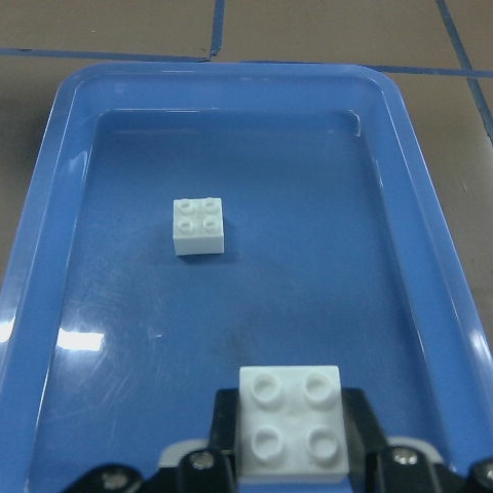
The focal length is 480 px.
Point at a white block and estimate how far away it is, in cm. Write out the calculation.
Position in the image: (196, 216)
Endpoints: (196, 200), (199, 253)
Span in the image = √((199 - 196)² + (253 - 200)²) = 53 px
Real span ≈ 3.6 cm
Depth = focal length · real span / span in the image = 480 · 3.6 / 53 = 32.6 cm
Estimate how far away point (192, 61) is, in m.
0.444
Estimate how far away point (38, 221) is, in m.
0.294
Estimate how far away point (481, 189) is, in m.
0.366
